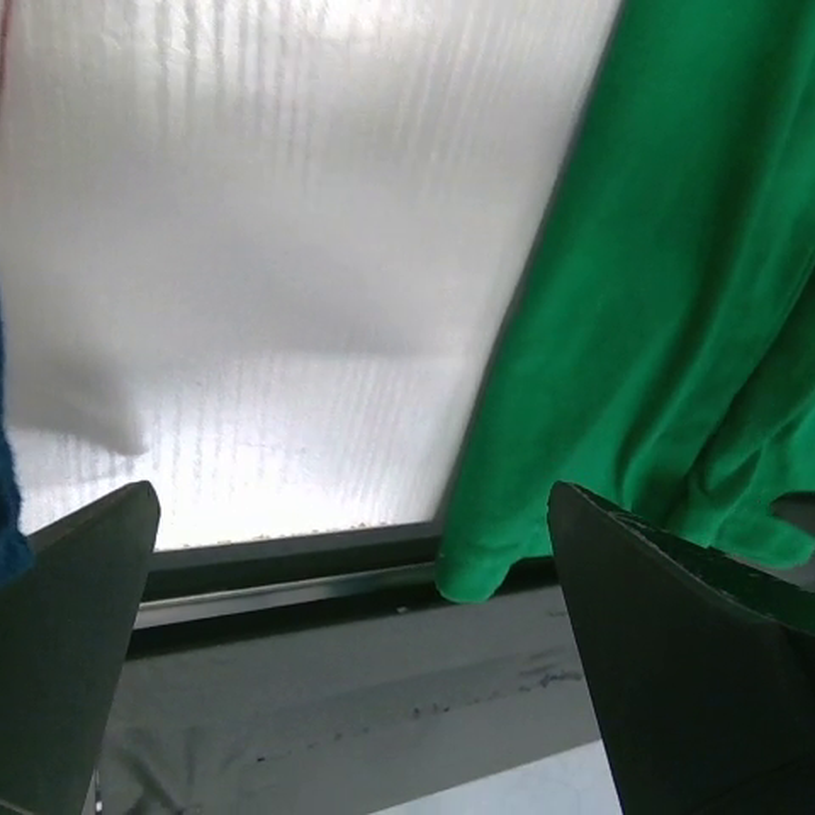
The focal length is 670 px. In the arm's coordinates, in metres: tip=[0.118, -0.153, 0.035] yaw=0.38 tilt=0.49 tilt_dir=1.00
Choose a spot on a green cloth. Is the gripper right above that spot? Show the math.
Green cloth: at (695, 365)
Going straight down, the gripper lands at: (300, 432)
Gap right in the image ≈ 0.124 m
Gap up in the image ≈ -0.003 m
Image right, in the arm's axes = (cos(yaw), sin(yaw)) = (cos(0.38), sin(0.38)) = (0.929, 0.371)
Image up, in the arm's axes = (-sin(yaw), cos(yaw)) = (-0.371, 0.929)
Move = gap right × image right + gap up × image up = 0.124 × (0.929, 0.371) + (-0.003) × (-0.371, 0.929) = (0.116, 0.043) m
New position = tip + move = (0.118, -0.153) + (0.116, 0.043) = (0.234, -0.110) m
Length of the move = √(0.116² + 0.043²) = 0.124 m
Lined up (within 0.02 m)? 0.124 ≥ 0.02, so no
